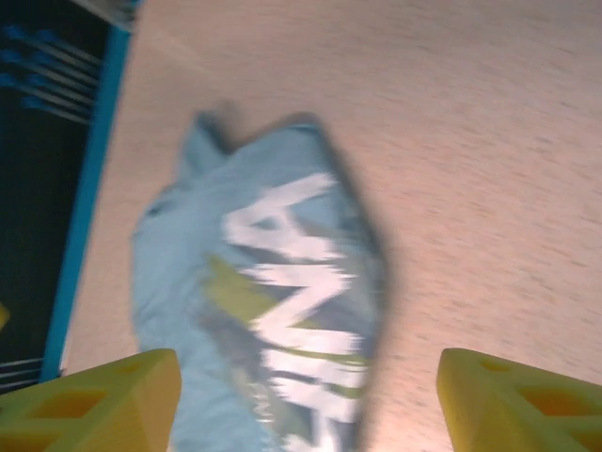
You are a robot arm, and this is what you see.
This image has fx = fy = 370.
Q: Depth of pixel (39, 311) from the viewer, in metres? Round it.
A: 0.64 metres, roughly.
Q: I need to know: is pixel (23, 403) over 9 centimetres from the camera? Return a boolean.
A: False
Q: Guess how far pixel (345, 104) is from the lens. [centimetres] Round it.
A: It's about 37 centimetres away.
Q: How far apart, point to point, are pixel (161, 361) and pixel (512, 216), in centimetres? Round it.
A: Estimated: 28 centimetres.
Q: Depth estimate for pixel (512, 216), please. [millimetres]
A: About 281 millimetres.
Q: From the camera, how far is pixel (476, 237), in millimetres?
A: It's roughly 293 millimetres from the lens.
